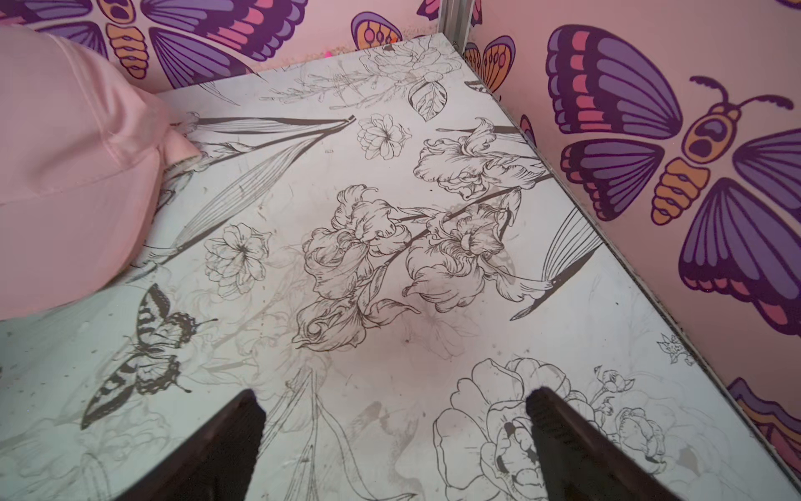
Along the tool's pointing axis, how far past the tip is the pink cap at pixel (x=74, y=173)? 145 mm.
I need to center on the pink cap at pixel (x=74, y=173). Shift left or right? Left.
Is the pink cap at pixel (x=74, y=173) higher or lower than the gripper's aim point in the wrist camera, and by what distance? Up by 39 mm.
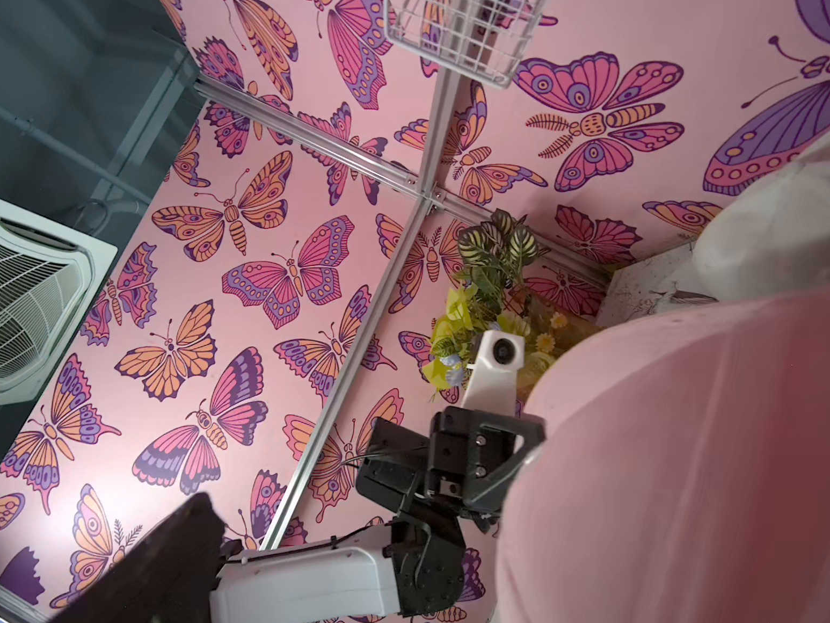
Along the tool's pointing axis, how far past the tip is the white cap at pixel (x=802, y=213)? 167 mm.
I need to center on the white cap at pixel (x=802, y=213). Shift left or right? Right.
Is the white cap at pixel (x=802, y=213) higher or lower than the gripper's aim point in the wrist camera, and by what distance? Up by 36 mm.
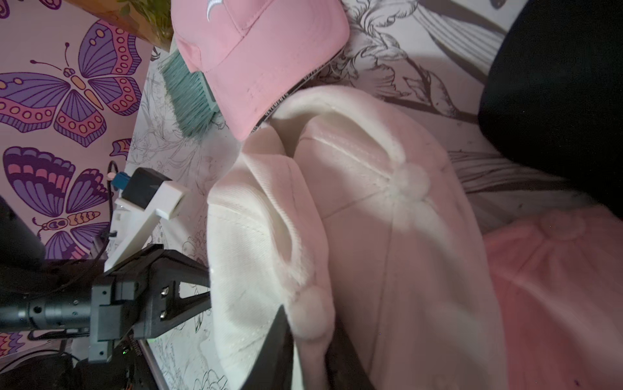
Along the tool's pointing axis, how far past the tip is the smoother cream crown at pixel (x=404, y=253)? 8 mm.
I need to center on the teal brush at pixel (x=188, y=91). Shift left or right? Left.
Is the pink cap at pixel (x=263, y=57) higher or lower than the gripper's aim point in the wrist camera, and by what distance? Up by 100 mm.
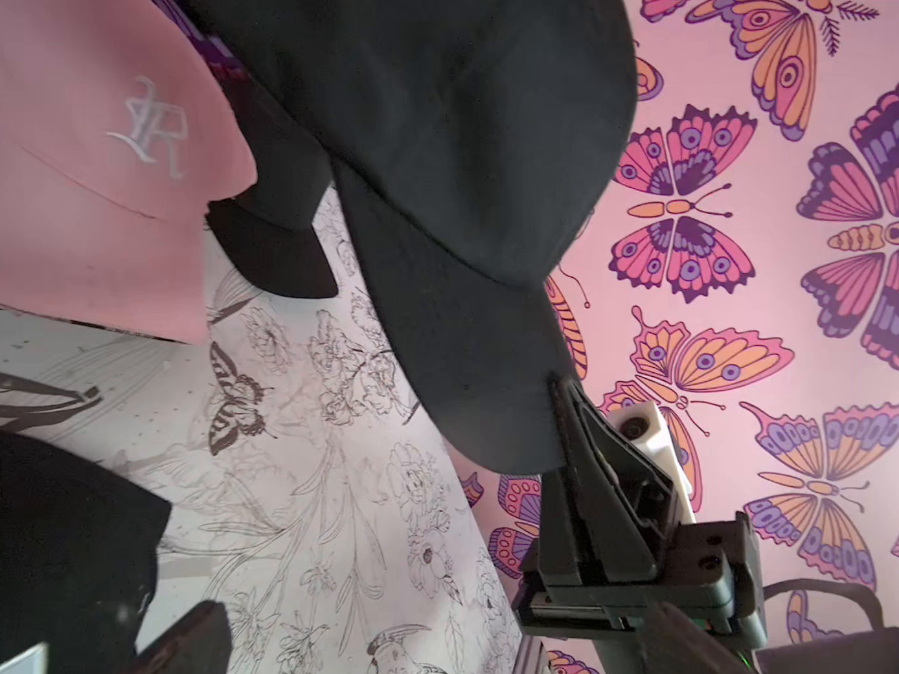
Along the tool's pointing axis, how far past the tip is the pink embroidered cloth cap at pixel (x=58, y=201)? 191 mm.
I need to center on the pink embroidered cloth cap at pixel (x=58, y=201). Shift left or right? Left.
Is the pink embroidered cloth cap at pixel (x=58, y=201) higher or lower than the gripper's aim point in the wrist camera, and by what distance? Up by 62 mm.
